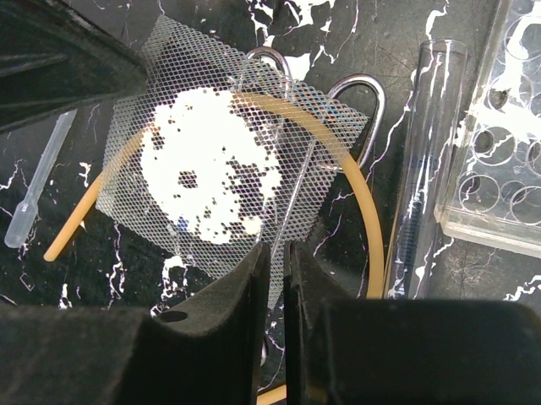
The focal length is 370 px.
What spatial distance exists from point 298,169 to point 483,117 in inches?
3.54

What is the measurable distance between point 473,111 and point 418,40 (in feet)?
0.13

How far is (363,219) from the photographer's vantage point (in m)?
0.18

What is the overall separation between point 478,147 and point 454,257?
0.179 feet

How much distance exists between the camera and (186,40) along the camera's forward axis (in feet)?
0.66

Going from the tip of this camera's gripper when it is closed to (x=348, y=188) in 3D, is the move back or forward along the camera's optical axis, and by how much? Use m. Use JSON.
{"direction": "forward", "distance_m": 0.037}

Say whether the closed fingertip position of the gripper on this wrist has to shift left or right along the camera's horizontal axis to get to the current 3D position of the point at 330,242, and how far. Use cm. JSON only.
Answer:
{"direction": "right", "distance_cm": 3.0}

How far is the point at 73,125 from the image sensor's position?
0.785ft

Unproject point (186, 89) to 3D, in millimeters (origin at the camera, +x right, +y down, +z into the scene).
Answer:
(-46, -63, 206)

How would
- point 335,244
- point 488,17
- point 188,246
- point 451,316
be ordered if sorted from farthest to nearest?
point 188,246, point 335,244, point 488,17, point 451,316

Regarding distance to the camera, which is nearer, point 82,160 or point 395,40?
point 395,40

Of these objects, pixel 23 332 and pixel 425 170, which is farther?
pixel 425 170

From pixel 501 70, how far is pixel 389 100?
0.159 ft

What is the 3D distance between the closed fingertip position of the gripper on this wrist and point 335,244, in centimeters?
5.6

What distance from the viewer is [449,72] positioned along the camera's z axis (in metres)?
0.16

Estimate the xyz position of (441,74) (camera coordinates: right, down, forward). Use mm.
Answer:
(77, -58, 160)

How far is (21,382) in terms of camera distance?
0.102 ft

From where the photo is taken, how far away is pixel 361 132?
0.582 feet

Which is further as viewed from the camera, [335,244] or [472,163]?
[335,244]

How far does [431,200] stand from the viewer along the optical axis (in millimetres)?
172

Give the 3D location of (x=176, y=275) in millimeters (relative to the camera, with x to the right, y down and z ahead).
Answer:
(-59, 46, 236)

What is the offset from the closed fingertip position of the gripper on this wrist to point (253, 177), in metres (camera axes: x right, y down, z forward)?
(-0.012, -0.032, 0.052)

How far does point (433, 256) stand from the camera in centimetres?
17.7

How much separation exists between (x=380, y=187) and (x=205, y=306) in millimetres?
123

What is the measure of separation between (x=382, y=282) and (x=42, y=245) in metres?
0.24

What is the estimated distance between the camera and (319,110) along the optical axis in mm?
182

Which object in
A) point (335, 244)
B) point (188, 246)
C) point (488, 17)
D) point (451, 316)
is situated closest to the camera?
point (451, 316)
